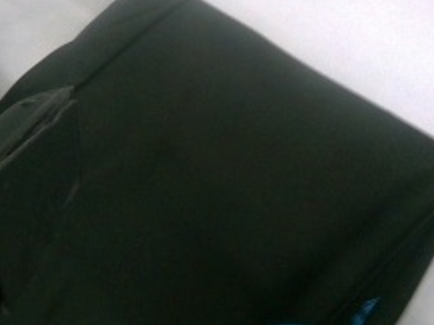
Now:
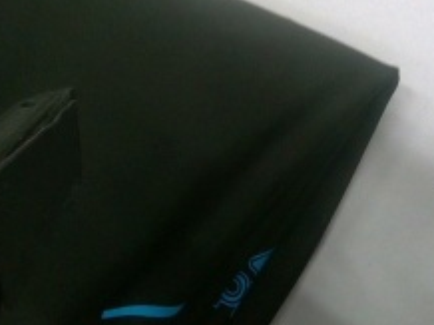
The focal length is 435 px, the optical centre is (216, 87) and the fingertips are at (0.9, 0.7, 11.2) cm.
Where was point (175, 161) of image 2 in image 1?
[300, 221]
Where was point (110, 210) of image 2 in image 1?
[249, 254]
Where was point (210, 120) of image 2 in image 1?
[328, 191]
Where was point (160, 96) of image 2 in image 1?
[287, 167]
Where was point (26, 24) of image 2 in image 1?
[179, 94]
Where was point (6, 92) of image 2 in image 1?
[160, 158]
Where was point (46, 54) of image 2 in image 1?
[194, 121]
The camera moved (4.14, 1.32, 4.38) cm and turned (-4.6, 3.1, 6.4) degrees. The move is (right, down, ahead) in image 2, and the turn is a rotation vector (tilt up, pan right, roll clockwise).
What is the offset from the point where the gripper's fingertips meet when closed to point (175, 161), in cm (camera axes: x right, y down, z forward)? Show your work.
Match in image 1: (300, 221)
Lens distortion: small
Without the rotation = (300, 221) rotated by (4.6, -3.1, -6.4) degrees = (286, 174)
Disparity in x = 286 − 175 = 111 px
Pixels from centre = 286 − 216 = 70 px
Depth = (focal length × move right − pixels from centre × move ahead) / disparity = (435 × 4.14 − 70 × 4.38) / 111 = (1800.9 − 306.6) / 111 = 1494.3 / 111 = 13.5 cm
Right of the camera = (x − centre x) × depth / focal length = (175 − 216) × 13.5 / 435 = -1.3 cm
Down from the camera = (y − centre y) × depth / focal length = (161 − 87) × 13.5 / 435 = 2.3 cm
Offset = (right, down, depth) − fingertips = (-1.3, 2.3, 13.5) − (0.9, 0.7, 11.2) = (-2.2, 1.6, 2.3) cm
Between the fingers? no
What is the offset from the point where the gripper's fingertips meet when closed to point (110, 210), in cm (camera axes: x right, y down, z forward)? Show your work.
Match in image 1: (249, 254)
Lens distortion: small
Without the rotation = (249, 254) rotated by (4.6, -3.1, -6.4) degrees = (241, 211)
Disparity in x = 241 − 110 = 131 px
Pixels from centre = 241 − 216 = 25 px
Depth = (focal length × move right − pixels from centre × move ahead) / disparity = (435 × 4.14 − 25 × 4.38) / 131 = (1800.9 − 109.5) / 131 = 1691.4 / 131 = 12.9 cm
Right of the camera = (x − centre x) × depth / focal length = (110 − 216) × 12.9 / 435 = -3.1 cm
Down from the camera = (y − centre y) × depth / focal length = (210 − 87) × 12.9 / 435 = 3.6 cm
Offset = (right, down, depth) − fingertips = (-3.1, 3.6, 12.9) − (0.9, 0.7, 11.2) = (-4.0, 2.9, 1.7) cm
Between the fingers? no
